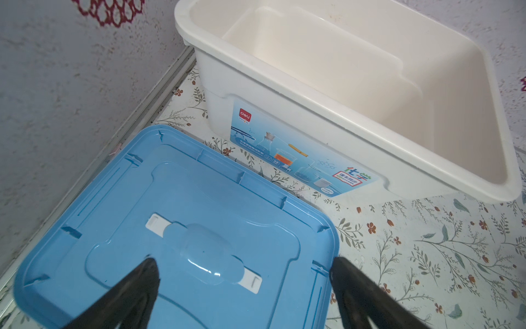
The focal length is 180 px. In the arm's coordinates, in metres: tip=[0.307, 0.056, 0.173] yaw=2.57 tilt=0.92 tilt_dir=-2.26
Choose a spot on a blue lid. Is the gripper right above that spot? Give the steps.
Blue lid: at (185, 227)
Going straight down, the gripper lands at: (226, 261)
Offset right in the image: about -0.057 m
Offset up in the image: about 0.038 m
Image right, in the arm's axes = (cos(yaw), sin(yaw)) = (cos(2.57), sin(2.57)) = (-0.841, 0.541)
Image up, in the arm's axes = (-sin(yaw), cos(yaw)) = (-0.541, -0.841)
Move = offset right * image right + offset up * image up = -0.057 * (-0.841, 0.541) + 0.038 * (-0.541, -0.841) = (0.027, -0.063) m
Target = tip + move = (0.307, 0.056) + (0.027, -0.063) = (0.334, -0.007) m
Length of the move = sqrt(0.027^2 + (-0.063)^2) = 0.069 m
Lined up (within 0.02 m)? 0.069 >= 0.02, so no
